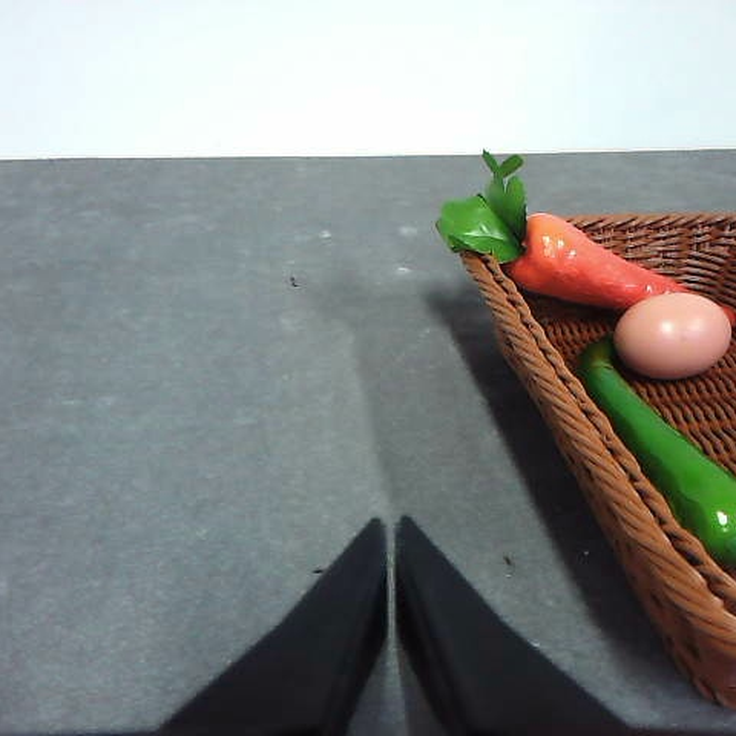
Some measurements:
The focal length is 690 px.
How wide is the egg, so I know how far to open the claw? I need it in m.
=> around 0.056 metres
Give the depth of the egg relative to the camera. I need it in m.
=> around 0.344 metres
Estimate the true distance between the basket near (612, 506) and the egg near (673, 333). I need it in m.
=> around 0.157 metres
Could you tell me how far apart the carrot near (589, 269) and the green pepper near (673, 459) really are? I need it in m.
=> around 0.142 metres
